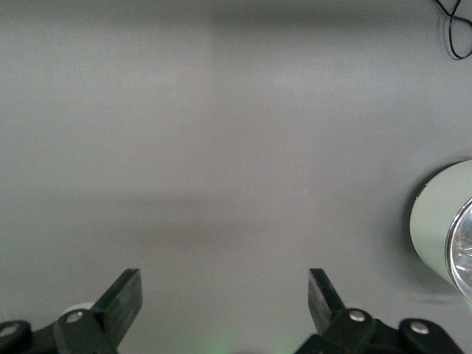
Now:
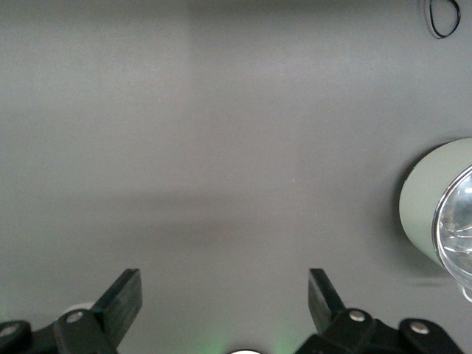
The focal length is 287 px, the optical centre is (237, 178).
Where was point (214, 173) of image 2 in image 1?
[228, 180]
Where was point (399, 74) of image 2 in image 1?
[416, 92]
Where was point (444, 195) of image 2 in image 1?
[458, 214]
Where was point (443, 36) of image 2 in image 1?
[461, 57]
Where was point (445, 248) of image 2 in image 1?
[456, 266]
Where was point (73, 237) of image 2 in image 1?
[81, 237]
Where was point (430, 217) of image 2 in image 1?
[443, 235]
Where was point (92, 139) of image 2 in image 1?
[107, 140]
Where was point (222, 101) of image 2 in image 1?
[240, 109]
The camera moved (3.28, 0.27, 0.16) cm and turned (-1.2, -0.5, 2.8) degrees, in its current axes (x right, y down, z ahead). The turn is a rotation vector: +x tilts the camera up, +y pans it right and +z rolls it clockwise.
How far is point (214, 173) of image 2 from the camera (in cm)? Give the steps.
In image 1: (228, 180)
Lens distortion: small
Without the rotation = (228, 180) rotated by (1.2, 0.5, -2.8) degrees = (230, 174)
Parallax in x = 230 - 214 = 16 px
Pixels from centre = 230 - 237 = -7 px
Depth = (focal length * move right - pixels from centre * move ahead) / parallax = (287 * 3.28 - (-7) * 0.16) / 16 = (941.36 - (-1.12)) / 16 = 942.48 / 16 = 58.9 cm
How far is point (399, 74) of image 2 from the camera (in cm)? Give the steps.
In image 1: (416, 92)
Lens distortion: small
Without the rotation = (416, 92) rotated by (1.2, 0.5, -2.8) degrees = (416, 76)
Parallax in x = 416 - 399 = 17 px
Pixels from centre = 416 - 237 = 179 px
Depth = (focal length * move right - pixels from centre * move ahead) / parallax = (287 * 3.28 - 179 * 0.16) / 17 = (941.36 - 28.64) / 17 = 912.72 / 17 = 53.7 cm
